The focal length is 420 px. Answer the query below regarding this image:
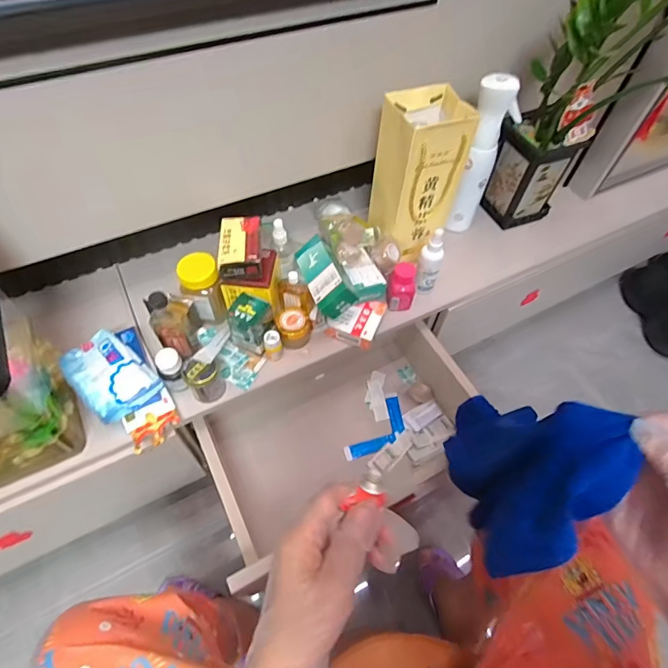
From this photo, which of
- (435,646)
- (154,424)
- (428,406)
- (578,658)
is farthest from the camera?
(428,406)

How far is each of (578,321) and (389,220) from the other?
80.9 cm

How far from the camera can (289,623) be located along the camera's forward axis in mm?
257

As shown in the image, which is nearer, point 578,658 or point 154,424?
point 578,658

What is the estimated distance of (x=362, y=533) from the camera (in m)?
0.28

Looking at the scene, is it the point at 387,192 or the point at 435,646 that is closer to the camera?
the point at 435,646

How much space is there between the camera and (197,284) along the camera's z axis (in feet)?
2.07

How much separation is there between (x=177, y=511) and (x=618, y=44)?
114.9cm

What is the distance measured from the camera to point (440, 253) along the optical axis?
69.8cm

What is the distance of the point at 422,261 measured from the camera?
0.71m

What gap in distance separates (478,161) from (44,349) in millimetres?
752

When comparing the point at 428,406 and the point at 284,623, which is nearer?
the point at 284,623

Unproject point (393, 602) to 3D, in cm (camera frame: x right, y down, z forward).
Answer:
(11.9, 53.8, 84.8)

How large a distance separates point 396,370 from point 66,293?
64.6 cm

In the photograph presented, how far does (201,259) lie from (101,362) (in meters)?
0.20

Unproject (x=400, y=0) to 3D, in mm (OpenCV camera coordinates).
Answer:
(96, -480, 610)

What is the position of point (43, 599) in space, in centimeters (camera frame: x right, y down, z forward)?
(-52.9, 48.4, 77.2)

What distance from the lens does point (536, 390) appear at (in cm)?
113.6

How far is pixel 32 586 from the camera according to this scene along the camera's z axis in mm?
774

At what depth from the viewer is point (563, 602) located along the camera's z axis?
42.1 cm

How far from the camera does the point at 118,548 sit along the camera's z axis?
2.793 feet

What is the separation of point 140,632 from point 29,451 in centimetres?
30.9

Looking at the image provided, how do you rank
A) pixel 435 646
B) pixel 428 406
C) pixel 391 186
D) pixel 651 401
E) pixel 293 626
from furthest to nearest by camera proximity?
pixel 651 401, pixel 428 406, pixel 391 186, pixel 435 646, pixel 293 626
